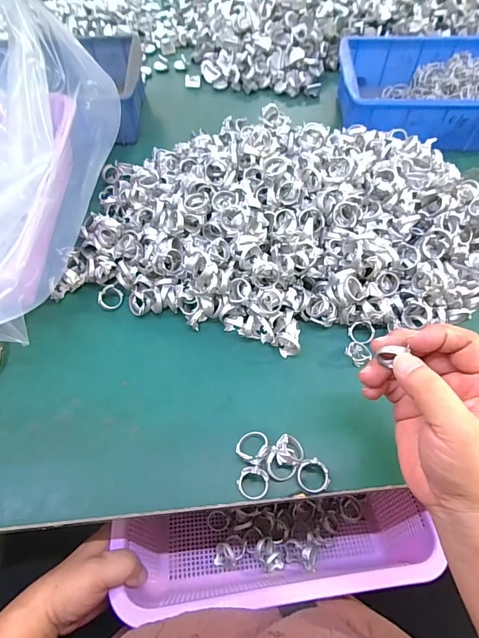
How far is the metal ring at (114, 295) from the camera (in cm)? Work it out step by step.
Edges: (110, 284), (110, 311)
Actual size ≈ 2.9 cm
Apparent size = 311 − 284 = 27 px
Focal length ≈ 370 px
Depth = focal length × actual size / apparent size = 370 × 2.9 / 27 = 39.7 cm
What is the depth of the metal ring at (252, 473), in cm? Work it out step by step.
Edges: (252, 466), (252, 500)
Actual size ≈ 2.7 cm
Apparent size = 500 − 466 = 34 px
Depth = focal length × actual size / apparent size = 370 × 2.7 / 34 = 29.4 cm
